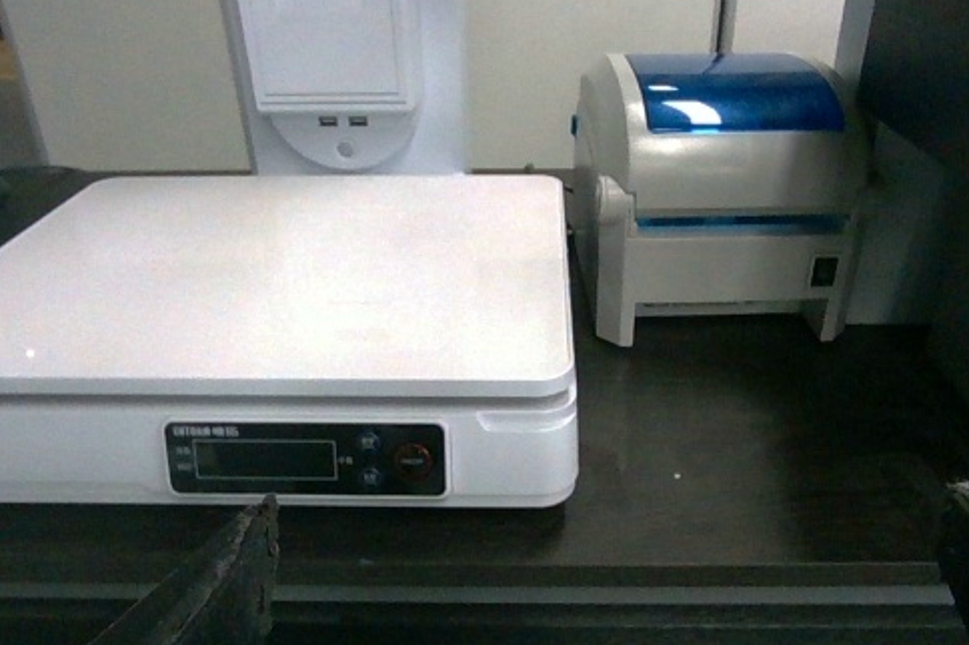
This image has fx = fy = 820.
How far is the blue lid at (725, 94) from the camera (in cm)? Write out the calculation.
True size ≈ 12.0 cm
Edges: (643, 94), (835, 94)
Size in the image = 835 - 643 = 192 px
Depth = focal length · true size / size in the image = 820 · 12.0 / 192 = 51.2 cm
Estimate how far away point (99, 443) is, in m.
0.379
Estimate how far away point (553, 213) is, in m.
0.541
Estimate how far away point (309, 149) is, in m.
0.661
